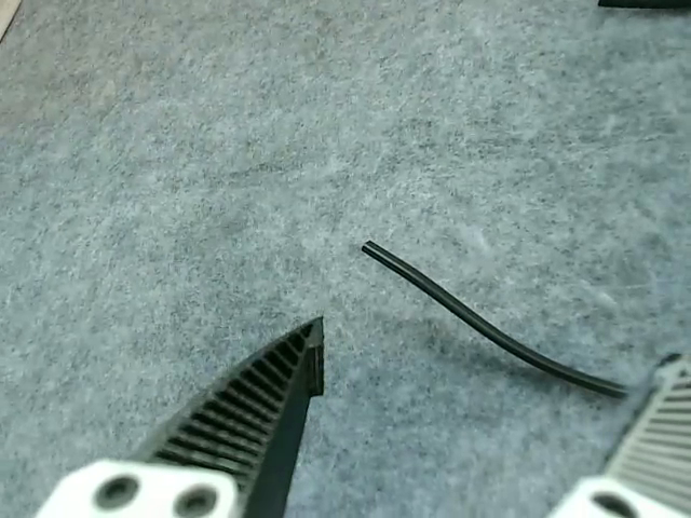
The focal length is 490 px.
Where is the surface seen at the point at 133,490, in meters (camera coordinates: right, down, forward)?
(-0.032, 0.035, 0.074)

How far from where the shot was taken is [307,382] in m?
0.115

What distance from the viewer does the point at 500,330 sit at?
0.148 metres

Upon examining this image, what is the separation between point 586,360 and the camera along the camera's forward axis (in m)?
0.137

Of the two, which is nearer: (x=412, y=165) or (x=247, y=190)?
(x=412, y=165)

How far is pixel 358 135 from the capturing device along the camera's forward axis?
194 millimetres

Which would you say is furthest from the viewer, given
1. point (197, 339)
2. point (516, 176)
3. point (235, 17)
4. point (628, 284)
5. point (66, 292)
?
point (235, 17)

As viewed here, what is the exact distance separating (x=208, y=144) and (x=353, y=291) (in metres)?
0.107

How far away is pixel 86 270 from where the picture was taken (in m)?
0.224

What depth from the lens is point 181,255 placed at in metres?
0.206

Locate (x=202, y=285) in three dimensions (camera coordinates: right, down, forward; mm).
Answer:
(-57, 10, 196)

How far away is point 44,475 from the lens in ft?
0.628

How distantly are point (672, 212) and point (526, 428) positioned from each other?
76 mm

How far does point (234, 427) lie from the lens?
0.090 metres

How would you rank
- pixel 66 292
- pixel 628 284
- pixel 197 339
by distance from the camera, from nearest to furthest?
pixel 628 284, pixel 197 339, pixel 66 292

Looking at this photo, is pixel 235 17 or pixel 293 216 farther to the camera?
pixel 235 17

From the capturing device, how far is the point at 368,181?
0.185 m

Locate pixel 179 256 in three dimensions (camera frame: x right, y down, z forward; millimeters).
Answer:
(-70, -1, 206)

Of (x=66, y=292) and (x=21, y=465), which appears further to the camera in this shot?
(x=66, y=292)

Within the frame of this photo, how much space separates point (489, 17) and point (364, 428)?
6.34 inches

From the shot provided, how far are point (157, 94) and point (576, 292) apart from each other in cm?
21.9

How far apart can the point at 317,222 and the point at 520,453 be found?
0.103m

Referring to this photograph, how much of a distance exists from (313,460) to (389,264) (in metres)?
0.068
